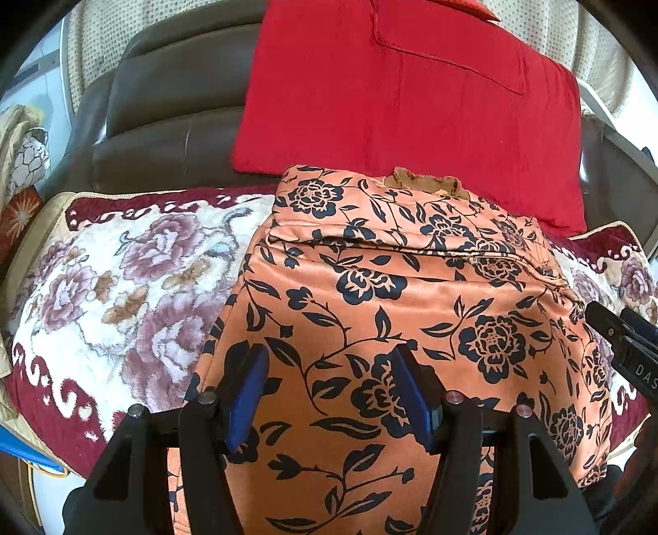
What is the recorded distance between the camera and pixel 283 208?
0.28m

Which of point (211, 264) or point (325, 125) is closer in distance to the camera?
point (211, 264)

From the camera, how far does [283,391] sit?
16.6 cm

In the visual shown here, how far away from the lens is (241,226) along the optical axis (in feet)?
0.92

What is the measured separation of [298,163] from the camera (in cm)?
38.6

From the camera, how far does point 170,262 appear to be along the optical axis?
255 millimetres

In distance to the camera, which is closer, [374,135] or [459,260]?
[459,260]

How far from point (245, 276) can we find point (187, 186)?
30.9cm

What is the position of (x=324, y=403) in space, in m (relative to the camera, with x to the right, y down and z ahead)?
(-0.002, 0.085, 0.165)

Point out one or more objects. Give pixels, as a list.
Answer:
- stitched rectangle (452, 41)

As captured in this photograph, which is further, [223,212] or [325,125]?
[325,125]

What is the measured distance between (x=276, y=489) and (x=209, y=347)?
0.11 m

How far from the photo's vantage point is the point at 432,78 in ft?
1.09

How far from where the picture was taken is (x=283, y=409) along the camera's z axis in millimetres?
157

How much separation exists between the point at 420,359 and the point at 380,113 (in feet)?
1.31

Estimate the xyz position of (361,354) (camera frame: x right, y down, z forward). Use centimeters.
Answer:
(2.7, 5.6, 19.4)

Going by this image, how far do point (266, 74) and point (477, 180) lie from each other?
0.43m

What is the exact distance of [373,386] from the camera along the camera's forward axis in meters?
0.18
